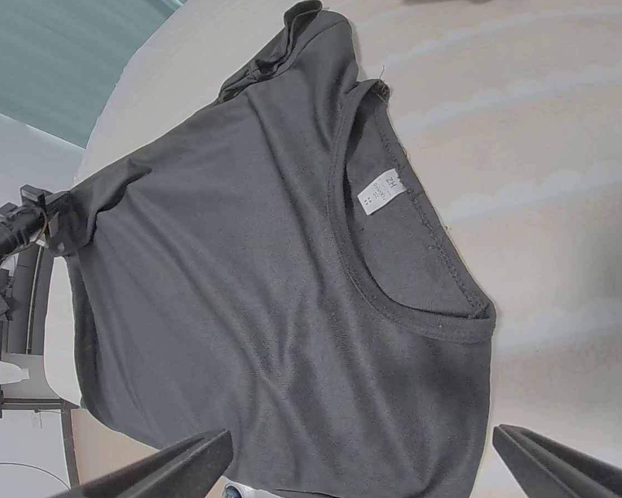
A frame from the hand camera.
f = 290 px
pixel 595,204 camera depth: 4 inches.
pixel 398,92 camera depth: 8 inches.
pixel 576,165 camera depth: 5 inches.
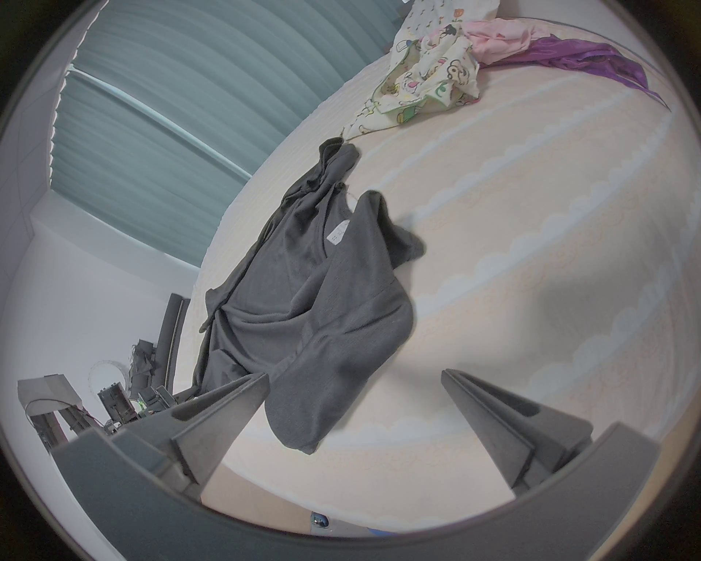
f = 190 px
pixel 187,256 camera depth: 77 inches.
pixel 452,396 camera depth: 3 inches.
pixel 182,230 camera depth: 65 inches.
